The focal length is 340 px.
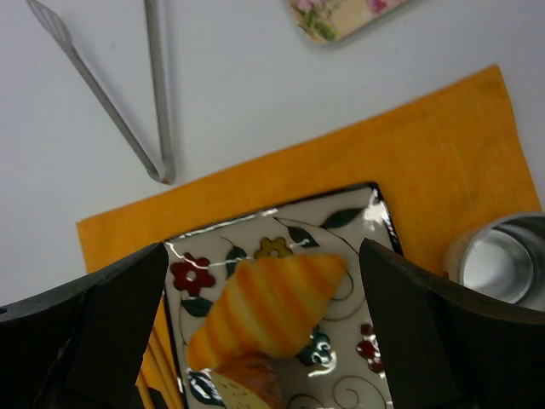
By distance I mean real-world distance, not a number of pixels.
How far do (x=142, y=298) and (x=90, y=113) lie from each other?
326mm

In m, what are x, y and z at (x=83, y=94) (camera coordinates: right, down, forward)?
(-0.217, -0.128, 0.379)

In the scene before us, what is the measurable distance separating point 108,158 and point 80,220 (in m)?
0.07

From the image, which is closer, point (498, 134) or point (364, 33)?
point (498, 134)

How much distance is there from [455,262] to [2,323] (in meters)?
0.24

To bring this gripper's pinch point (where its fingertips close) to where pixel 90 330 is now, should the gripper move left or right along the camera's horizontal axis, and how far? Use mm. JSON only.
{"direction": "left", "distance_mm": 44}

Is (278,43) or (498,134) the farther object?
(278,43)

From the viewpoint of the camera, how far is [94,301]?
0.299ft

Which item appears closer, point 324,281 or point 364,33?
point 324,281

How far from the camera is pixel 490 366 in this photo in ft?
0.20

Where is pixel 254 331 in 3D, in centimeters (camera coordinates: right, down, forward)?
(-1.5, 9.1, 24.6)

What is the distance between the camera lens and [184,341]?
0.998ft

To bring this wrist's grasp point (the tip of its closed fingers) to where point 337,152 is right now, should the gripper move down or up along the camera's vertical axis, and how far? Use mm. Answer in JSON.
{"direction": "up", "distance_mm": 67}

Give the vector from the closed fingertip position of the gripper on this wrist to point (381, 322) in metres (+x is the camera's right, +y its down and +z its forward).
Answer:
(0.044, 0.023, -0.026)

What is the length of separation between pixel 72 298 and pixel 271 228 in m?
0.21

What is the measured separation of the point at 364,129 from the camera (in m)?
0.29

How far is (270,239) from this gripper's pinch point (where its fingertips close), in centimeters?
14.5

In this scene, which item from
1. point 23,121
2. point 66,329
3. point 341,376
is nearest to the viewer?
point 66,329

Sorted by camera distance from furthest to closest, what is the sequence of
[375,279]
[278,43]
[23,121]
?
[23,121]
[278,43]
[375,279]

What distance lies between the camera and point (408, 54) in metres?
0.29

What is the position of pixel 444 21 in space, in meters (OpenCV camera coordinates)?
(0.145, -0.158, 0.284)

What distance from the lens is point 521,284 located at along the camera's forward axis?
0.25m

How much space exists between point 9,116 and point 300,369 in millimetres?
441

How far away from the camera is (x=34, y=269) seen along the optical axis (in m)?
0.38

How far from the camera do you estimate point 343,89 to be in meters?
0.30

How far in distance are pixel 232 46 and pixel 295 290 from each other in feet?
0.80

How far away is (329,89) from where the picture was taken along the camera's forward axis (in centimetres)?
30.4
